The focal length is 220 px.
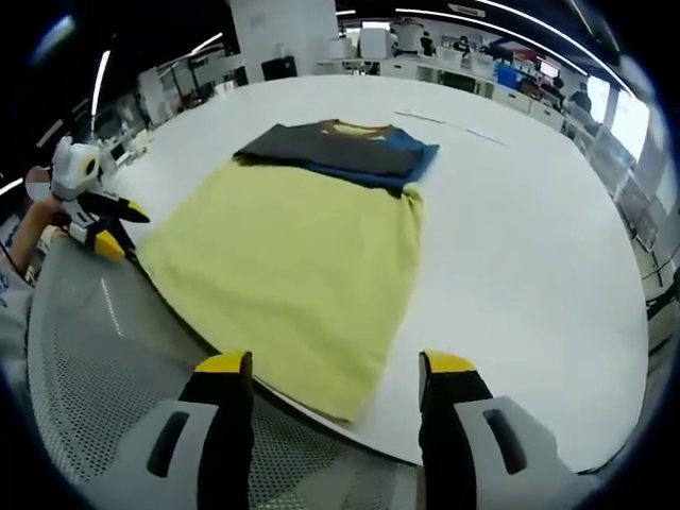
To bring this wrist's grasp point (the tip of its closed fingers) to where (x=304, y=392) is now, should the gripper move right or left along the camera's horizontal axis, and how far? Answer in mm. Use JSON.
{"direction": "left", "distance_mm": 34}

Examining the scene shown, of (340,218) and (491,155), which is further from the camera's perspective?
(491,155)

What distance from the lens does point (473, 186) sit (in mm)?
265

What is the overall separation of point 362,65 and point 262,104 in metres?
3.045

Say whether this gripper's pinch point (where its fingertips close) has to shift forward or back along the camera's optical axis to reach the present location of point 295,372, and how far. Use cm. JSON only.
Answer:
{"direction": "forward", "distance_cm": 2.4}

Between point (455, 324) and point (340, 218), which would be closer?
point (455, 324)

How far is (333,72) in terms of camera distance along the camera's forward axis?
90.42 inches

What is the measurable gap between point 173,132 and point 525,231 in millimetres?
1255

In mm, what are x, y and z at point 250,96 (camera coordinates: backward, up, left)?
(-818, 761, 408)

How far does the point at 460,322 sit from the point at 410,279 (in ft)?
0.194

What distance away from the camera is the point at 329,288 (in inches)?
7.62

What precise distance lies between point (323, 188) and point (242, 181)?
0.137m

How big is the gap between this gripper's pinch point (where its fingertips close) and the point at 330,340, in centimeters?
4.2

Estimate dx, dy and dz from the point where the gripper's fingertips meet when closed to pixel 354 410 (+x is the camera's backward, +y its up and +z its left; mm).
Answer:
(-1, -52, -2)

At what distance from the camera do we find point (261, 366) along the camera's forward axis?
0.157 meters

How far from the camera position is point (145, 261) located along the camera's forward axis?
0.239 meters

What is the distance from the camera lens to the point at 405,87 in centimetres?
64.4

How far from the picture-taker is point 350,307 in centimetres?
18.1

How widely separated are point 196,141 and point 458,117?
29.32 inches

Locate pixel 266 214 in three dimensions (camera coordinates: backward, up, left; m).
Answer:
(-0.262, 0.050, 0.085)

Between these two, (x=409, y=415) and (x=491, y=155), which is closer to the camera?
(x=409, y=415)

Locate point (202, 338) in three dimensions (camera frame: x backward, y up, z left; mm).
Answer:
(-181, -81, 130)

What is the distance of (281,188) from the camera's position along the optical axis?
0.290 m

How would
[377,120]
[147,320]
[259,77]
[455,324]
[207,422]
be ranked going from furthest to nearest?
[259,77] → [377,120] → [147,320] → [455,324] → [207,422]

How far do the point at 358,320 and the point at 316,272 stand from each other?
0.060 metres

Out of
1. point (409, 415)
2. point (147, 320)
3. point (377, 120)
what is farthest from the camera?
point (377, 120)

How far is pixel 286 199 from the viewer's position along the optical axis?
0.901 feet
